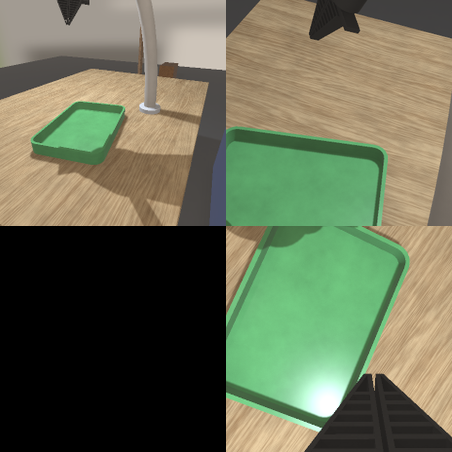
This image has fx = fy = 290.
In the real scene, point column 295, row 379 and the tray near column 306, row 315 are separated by 4 inches, point to point.
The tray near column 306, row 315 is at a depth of 18 inches.
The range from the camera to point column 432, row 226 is 19 inches.
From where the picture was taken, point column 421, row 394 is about 20 inches away.
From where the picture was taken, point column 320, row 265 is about 18 inches away.
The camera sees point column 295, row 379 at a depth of 19 inches.
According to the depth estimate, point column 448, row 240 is 19 inches from the camera.
